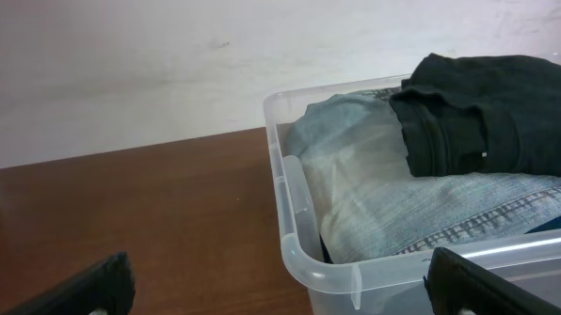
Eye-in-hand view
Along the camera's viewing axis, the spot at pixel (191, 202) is 0.435 metres out.
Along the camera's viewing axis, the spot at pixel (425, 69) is 0.284 metres out.
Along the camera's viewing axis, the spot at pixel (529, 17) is 0.582 metres out.
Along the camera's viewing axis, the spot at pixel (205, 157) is 0.553 metres out.
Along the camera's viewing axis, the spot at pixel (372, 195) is 0.226 metres out.
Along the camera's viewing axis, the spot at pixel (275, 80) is 0.598 metres out.
